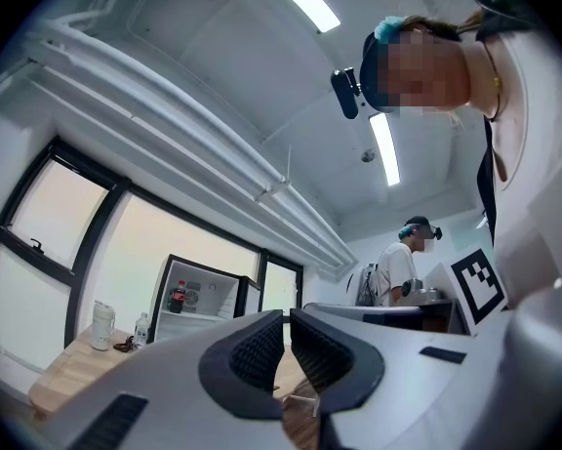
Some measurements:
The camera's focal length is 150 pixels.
the spot at pixel (181,196) z distance from camera:
1.08 m
sensor-to-spot at pixel (163,185) distance:
0.96 m
the spot at pixel (273,163) depth value:
2.07 m
